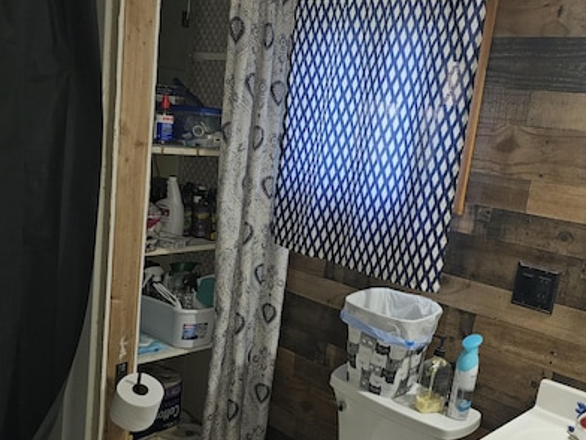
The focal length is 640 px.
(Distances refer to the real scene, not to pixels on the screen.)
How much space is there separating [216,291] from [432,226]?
0.81m

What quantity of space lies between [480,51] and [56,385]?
1473 millimetres

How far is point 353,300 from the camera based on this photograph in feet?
6.54

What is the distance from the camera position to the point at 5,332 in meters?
1.55

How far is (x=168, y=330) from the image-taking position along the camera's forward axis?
7.50 feet

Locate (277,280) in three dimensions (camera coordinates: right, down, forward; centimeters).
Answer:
(-6, 23, 234)

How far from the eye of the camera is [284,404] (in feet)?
8.13

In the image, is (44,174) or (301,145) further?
(301,145)

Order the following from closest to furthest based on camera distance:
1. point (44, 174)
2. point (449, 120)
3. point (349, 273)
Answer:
point (44, 174) → point (449, 120) → point (349, 273)

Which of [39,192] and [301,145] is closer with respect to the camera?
[39,192]

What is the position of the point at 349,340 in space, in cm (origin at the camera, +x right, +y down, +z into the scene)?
(17, 37, 194)

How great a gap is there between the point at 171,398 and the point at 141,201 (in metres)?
1.09

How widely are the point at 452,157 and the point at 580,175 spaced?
356 mm

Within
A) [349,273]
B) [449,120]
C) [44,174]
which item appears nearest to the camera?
[44,174]

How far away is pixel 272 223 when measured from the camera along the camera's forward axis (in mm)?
2352

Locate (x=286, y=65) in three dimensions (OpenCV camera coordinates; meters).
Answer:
(-0.02, -0.54, 2.28)

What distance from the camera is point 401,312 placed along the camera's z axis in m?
2.02

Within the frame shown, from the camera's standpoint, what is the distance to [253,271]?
2337 millimetres

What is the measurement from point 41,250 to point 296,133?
1.01 meters

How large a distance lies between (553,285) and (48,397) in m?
1.38

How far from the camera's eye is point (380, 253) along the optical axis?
205 centimetres

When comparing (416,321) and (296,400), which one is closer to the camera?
(416,321)

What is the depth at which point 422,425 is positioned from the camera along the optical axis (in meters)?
1.75
